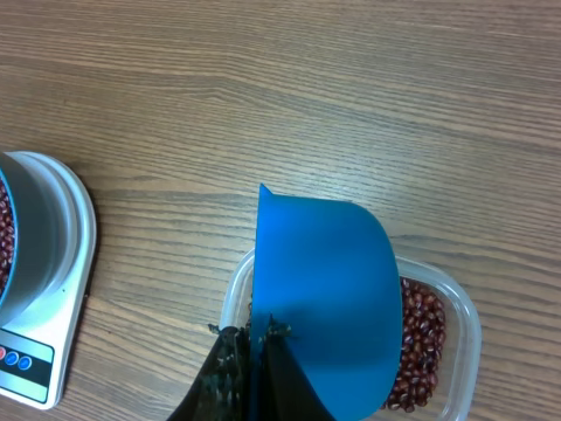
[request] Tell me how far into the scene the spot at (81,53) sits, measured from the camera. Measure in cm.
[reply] 36.4 centimetres or so.
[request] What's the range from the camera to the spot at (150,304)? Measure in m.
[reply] Its depth is about 0.336 metres.
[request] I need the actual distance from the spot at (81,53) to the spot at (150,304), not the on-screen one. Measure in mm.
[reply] 256 millimetres
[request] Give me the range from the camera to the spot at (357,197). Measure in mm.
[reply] About 319 millimetres.
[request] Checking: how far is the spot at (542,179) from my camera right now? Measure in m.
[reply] 0.301 metres or so.
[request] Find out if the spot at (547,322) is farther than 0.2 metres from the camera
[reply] yes
